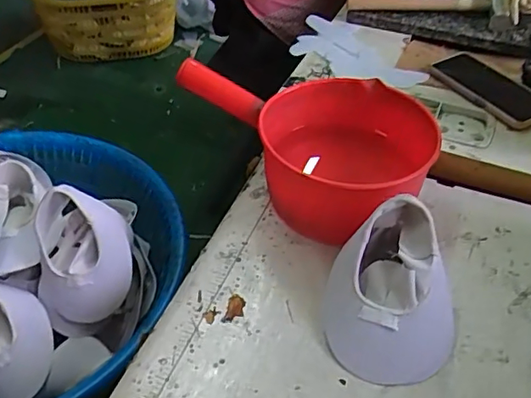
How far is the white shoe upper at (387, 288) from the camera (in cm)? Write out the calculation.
Edges: (398, 194), (397, 385)
Actual span ≈ 17.0 cm
Apparent span = √((398 - 397)² + (385 - 194)²) = 191 px
Focal length ≈ 550 px
Distance from the camera = focal length · actual span / apparent span = 550 · 17.0 / 191 = 49.0 cm
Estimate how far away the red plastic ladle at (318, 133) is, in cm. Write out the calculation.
Edges: (176, 77), (439, 151)
Actual span ≈ 31.4 cm
Apparent span = √((439 - 176)² + (151 - 77)²) = 273 px
Distance from the camera = focal length · actual span / apparent span = 550 · 31.4 / 273 = 63.3 cm
